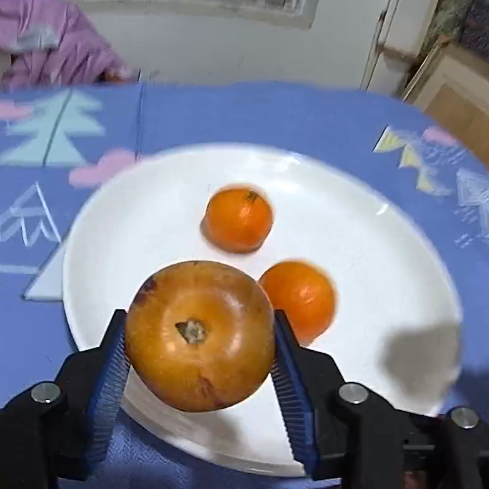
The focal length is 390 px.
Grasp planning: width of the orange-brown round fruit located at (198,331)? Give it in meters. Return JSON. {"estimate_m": 0.041}
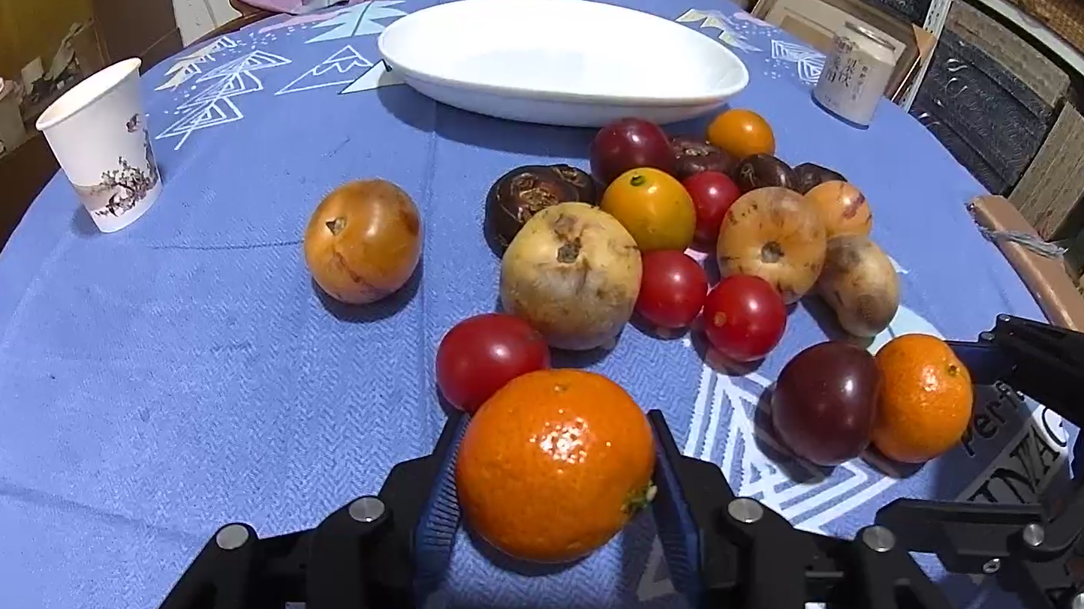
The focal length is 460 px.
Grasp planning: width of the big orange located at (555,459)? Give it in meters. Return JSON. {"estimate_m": 0.042}
